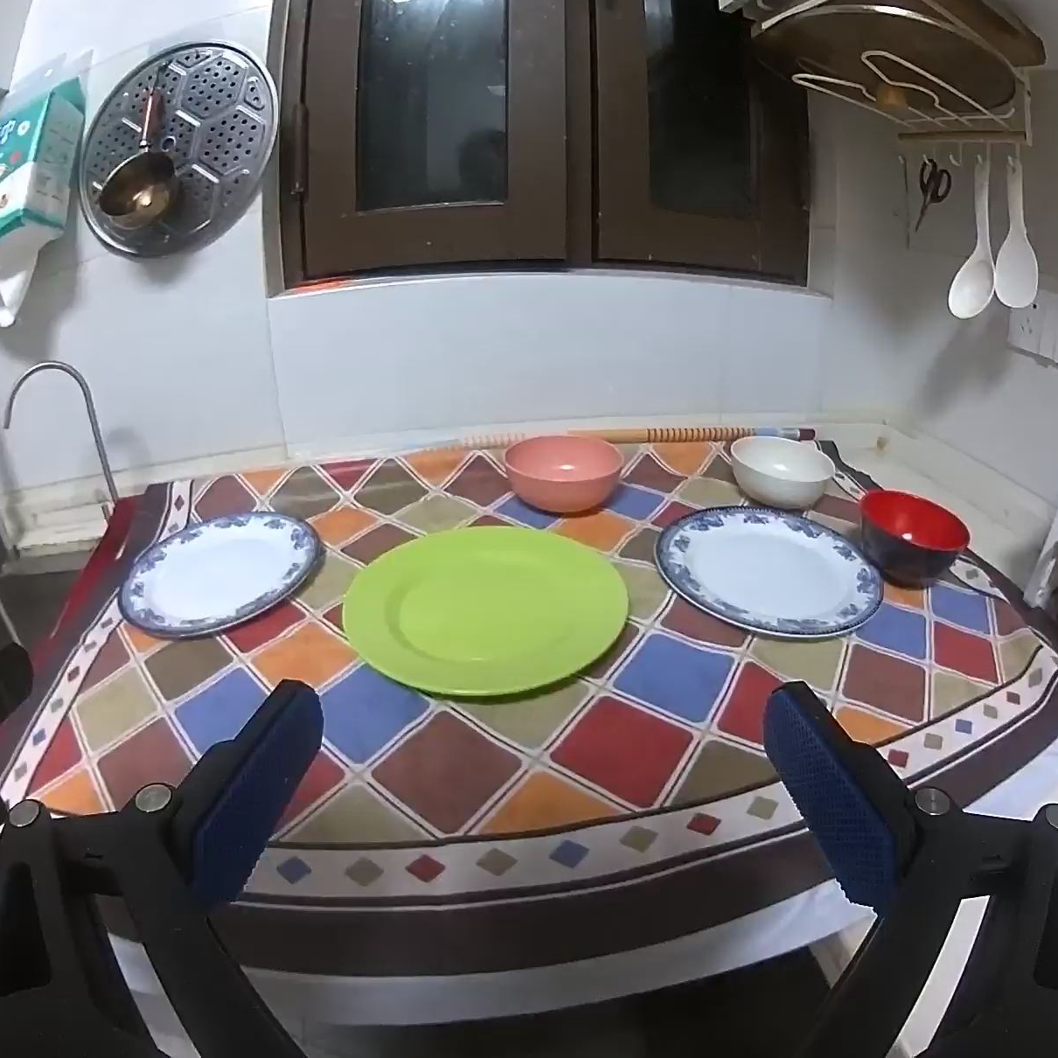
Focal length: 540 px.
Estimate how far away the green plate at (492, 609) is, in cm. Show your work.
Real size ≈ 20.5 cm
Edge pixels: (344, 612), (627, 612)
Size in pixels = 627 − 344 = 283 px
Distance from the camera = focal length × real size ÷ size in pixels = 540 × 20.5 ÷ 283 = 39.1 cm
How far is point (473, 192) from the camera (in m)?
0.541
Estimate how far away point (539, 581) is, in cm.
43.2
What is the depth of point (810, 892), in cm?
19.1
